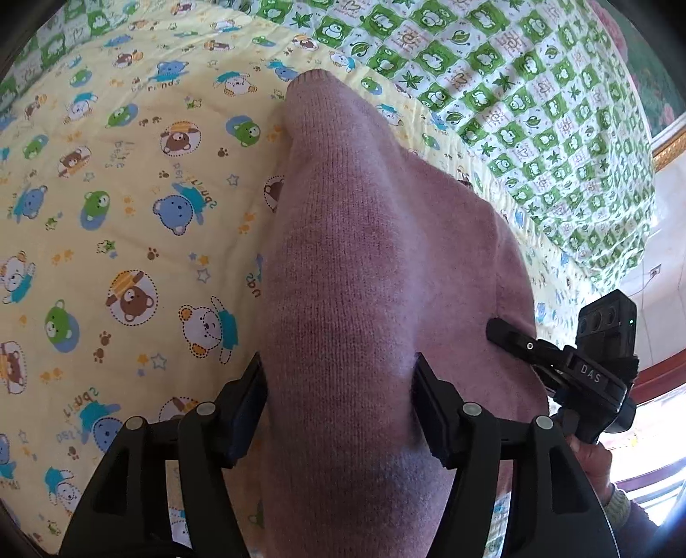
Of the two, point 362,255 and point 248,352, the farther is point 248,352.
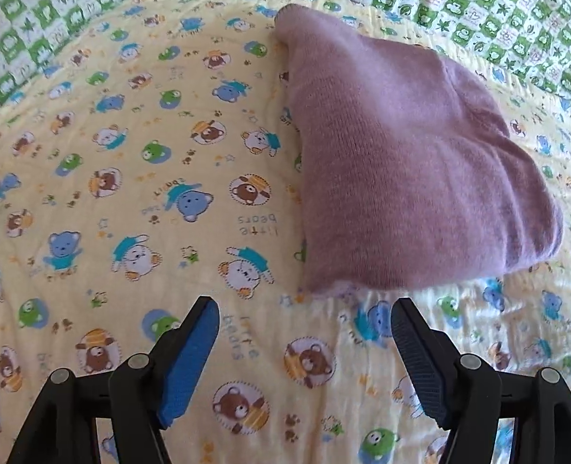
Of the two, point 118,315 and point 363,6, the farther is point 363,6.
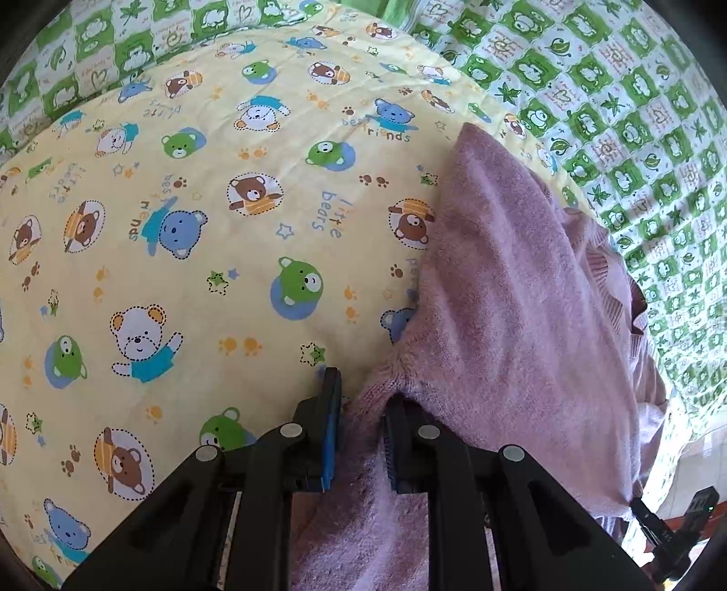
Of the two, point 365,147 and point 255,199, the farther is point 365,147.
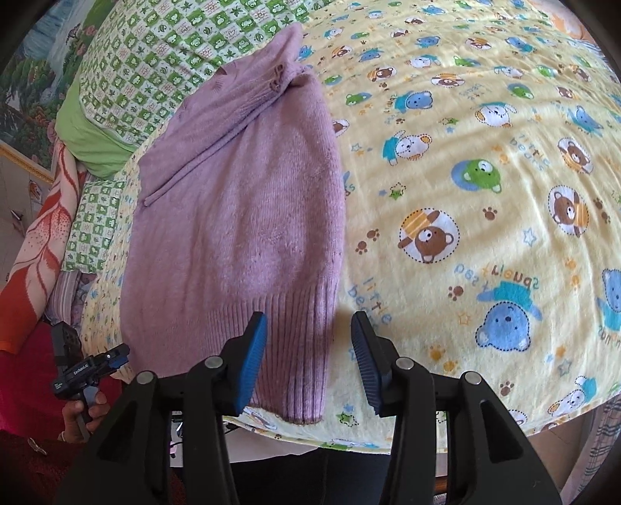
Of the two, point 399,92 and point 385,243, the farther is point 399,92.
